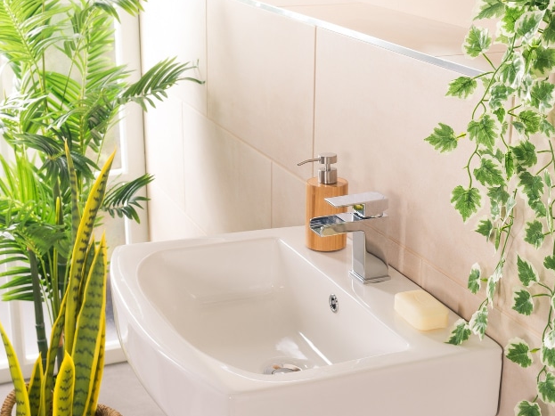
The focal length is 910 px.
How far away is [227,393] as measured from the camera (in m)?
1.27

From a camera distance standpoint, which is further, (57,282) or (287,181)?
(57,282)

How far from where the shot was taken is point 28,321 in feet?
10.6

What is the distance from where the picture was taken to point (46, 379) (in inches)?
86.6

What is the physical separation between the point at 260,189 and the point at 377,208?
73 cm

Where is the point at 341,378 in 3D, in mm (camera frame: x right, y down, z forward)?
(93, 246, 1325)

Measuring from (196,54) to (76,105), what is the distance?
38 cm

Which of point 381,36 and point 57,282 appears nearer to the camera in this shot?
point 381,36

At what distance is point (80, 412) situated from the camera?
217 cm

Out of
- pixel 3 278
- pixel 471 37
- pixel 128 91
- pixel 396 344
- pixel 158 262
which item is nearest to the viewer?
pixel 471 37

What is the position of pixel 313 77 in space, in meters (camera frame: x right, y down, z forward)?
(0.08, -0.28, 1.95)

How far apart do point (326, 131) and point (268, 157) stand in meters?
0.34

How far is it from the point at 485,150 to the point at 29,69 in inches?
67.0

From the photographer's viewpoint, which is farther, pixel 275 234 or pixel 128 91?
pixel 128 91

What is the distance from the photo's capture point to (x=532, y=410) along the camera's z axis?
135cm

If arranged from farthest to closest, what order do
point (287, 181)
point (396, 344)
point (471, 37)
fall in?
point (287, 181)
point (396, 344)
point (471, 37)

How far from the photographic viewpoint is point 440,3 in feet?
6.06

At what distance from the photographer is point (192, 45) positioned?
264cm

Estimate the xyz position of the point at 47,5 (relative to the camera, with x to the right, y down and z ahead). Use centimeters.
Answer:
(-69, -60, 268)

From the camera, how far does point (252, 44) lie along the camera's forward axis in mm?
2236

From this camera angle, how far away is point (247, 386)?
50.5 inches

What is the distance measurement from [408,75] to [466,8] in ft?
0.93

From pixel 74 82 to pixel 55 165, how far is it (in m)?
0.46
